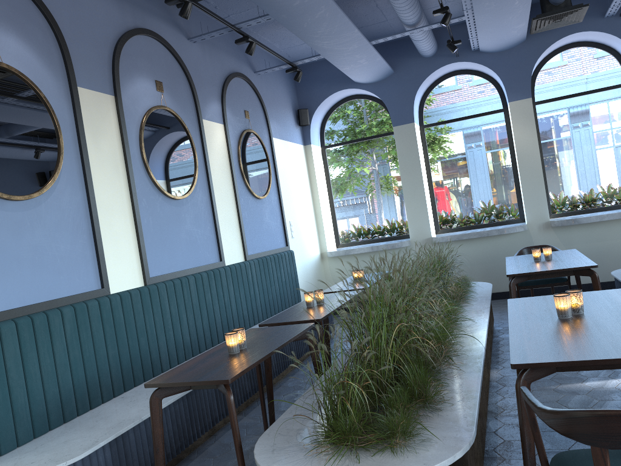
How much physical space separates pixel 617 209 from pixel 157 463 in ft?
23.1

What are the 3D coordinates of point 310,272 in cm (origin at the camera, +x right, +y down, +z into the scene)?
(0, 57, 783)

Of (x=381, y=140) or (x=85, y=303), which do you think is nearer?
(x=85, y=303)

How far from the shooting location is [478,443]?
2.66 m

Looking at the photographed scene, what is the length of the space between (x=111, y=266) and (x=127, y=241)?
27cm

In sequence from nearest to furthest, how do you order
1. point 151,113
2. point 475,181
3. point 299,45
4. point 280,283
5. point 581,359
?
point 581,359, point 151,113, point 280,283, point 299,45, point 475,181

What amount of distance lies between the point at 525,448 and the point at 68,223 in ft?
10.0

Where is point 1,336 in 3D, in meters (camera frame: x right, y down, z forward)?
(-1.71, 0.57, 2.98)

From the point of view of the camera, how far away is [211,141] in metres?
5.65

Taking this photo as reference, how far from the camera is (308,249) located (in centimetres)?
792

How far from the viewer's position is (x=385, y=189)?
852cm

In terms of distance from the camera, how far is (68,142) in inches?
147

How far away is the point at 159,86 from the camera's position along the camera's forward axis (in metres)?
4.88

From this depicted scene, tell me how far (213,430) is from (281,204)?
3656 mm

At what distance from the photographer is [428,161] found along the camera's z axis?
8242mm

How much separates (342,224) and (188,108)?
13.2 ft

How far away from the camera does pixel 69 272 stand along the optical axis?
11.8 feet

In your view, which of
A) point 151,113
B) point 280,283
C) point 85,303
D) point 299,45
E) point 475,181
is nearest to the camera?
point 85,303

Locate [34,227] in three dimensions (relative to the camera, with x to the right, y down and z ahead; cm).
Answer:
(-173, -3, 338)

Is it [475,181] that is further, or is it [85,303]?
[475,181]

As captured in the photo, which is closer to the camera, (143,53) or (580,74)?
(143,53)

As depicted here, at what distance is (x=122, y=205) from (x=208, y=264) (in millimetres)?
1239

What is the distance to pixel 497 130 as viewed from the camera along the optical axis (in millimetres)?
7902
